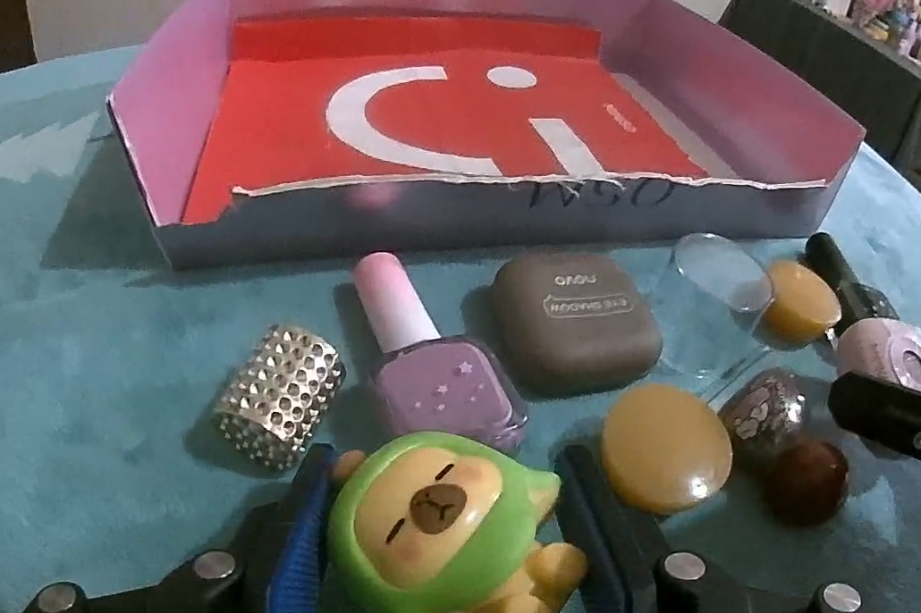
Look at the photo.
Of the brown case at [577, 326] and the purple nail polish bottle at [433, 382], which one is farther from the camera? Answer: The brown case lies farther out.
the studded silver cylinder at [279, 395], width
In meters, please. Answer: Somewhere near 0.024 m.
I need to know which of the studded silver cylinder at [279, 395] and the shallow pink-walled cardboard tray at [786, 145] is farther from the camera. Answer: My answer is the shallow pink-walled cardboard tray.
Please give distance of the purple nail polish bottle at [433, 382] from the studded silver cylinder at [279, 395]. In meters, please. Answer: About 0.038 m apart.
